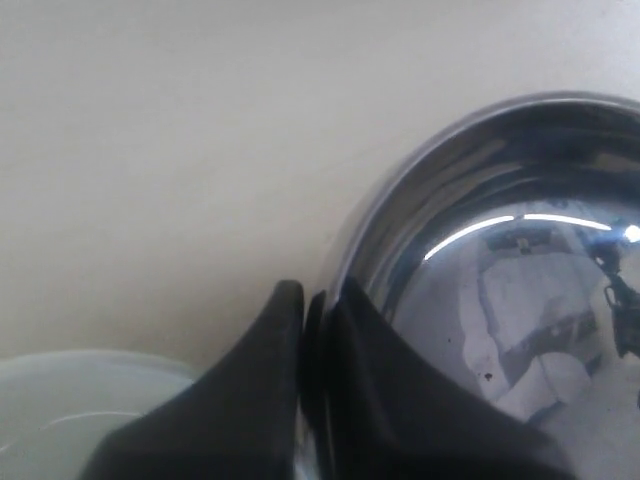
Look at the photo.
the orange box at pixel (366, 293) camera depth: Not in frame
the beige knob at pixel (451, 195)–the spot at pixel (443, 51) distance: Beige knob not visible
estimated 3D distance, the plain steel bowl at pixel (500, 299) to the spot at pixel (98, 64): 15.3 cm
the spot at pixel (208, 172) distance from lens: 17.3 cm
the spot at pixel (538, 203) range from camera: 16.0 cm
